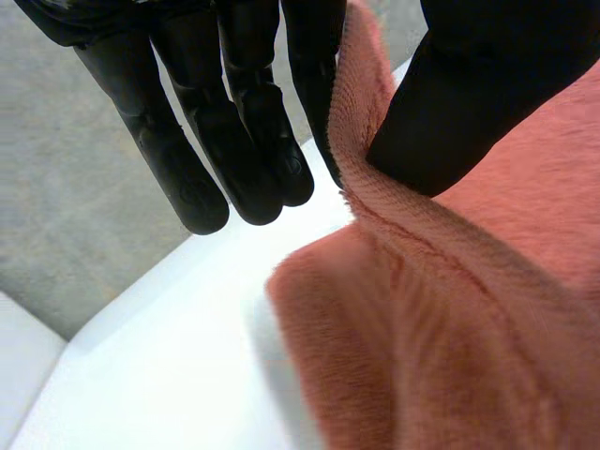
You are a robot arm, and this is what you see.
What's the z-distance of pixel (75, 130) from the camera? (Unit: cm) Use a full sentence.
Pixel (75, 130) is at a depth of 48.1 centimeters.

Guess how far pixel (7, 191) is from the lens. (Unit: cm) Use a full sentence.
Pixel (7, 191) sits 47.3 centimeters from the camera.

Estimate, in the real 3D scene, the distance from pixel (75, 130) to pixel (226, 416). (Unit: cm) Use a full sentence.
Pixel (75, 130) and pixel (226, 416) are 45.4 centimeters apart.

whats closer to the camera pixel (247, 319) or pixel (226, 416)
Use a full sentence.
Comparing pixel (247, 319) and pixel (226, 416), the smaller distance from the camera belongs to pixel (226, 416).

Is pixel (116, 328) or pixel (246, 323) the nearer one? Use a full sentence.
Comparing pixel (116, 328) and pixel (246, 323), the smaller distance from the camera belongs to pixel (246, 323).

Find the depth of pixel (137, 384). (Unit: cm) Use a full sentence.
The camera depth at pixel (137, 384) is 27.3 centimeters.

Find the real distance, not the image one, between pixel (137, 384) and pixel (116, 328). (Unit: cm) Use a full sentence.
The straight-line distance between pixel (137, 384) and pixel (116, 328) is 16.8 centimeters.

